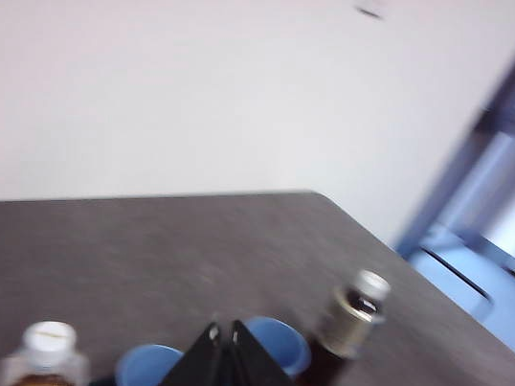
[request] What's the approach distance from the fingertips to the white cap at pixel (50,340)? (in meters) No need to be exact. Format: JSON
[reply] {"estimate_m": 0.17}
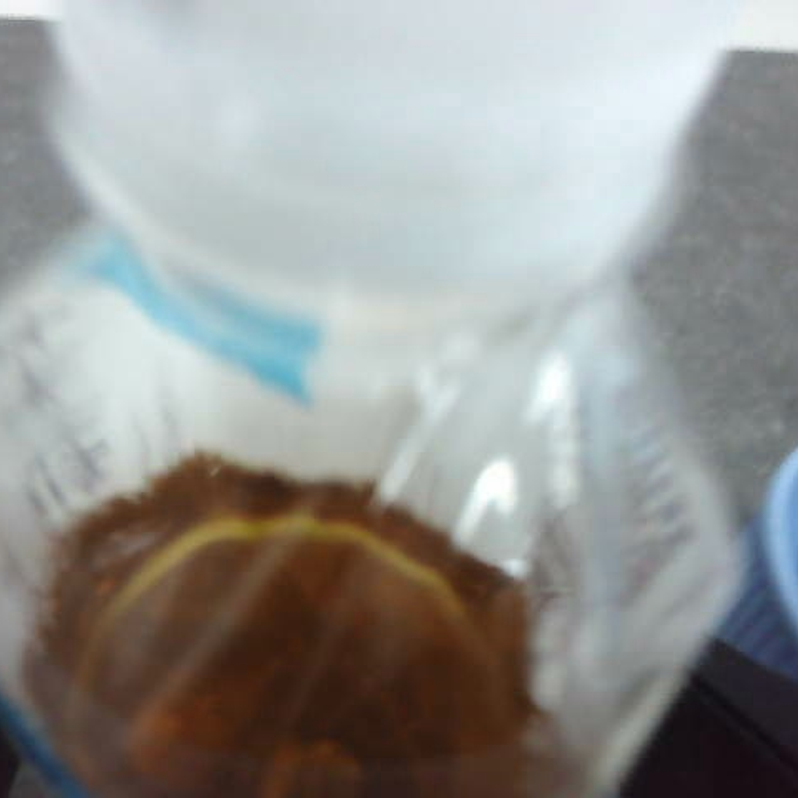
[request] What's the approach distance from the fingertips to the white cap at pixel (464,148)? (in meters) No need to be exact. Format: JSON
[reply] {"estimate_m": 0.37}
